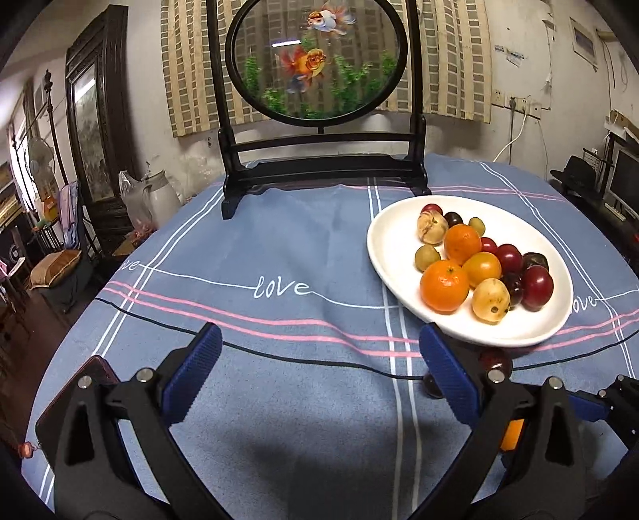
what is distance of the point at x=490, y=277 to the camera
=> 189 mm.
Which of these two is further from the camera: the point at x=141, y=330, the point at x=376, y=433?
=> The point at x=141, y=330.
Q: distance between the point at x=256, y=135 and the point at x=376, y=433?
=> 1166 mm.
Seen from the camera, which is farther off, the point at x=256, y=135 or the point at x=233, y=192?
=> The point at x=256, y=135.
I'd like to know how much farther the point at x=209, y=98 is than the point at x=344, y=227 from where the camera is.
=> 527 mm.
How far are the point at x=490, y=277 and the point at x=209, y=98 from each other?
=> 1168 mm.
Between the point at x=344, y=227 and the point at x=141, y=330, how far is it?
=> 280 mm.
